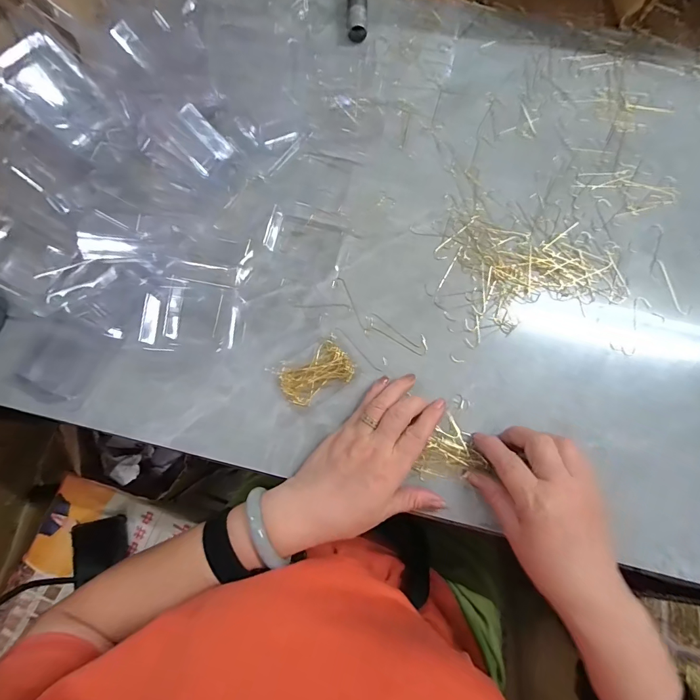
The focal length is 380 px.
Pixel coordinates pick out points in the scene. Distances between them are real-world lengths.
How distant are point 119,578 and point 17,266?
0.340 meters

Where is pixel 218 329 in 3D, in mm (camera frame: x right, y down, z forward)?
(-130, -21, 381)

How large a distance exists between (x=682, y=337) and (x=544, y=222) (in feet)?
0.579

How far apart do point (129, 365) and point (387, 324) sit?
25.5 cm

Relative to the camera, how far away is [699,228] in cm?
41.2

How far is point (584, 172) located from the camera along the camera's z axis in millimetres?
424

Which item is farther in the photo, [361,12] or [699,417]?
[361,12]

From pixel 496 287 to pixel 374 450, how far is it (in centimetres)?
20.7

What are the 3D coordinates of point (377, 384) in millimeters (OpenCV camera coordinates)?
(26, 32, 357)

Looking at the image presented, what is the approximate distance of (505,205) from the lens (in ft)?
1.357

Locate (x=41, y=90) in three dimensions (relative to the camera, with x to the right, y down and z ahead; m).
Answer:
(-0.311, -0.262, 0.387)

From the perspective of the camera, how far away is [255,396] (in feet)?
1.200

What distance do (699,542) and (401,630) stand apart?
286mm

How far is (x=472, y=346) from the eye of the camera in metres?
0.376

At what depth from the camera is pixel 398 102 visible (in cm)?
44.6

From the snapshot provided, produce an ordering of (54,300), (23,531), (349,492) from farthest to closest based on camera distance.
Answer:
(23,531) > (54,300) > (349,492)

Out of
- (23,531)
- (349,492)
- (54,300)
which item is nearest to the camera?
(349,492)

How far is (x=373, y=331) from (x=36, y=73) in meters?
0.425

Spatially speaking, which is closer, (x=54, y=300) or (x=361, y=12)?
(x=54, y=300)

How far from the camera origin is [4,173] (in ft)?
1.226

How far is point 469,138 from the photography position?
43.6 centimetres

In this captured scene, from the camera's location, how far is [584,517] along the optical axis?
290 millimetres

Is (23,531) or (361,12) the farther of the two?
(23,531)
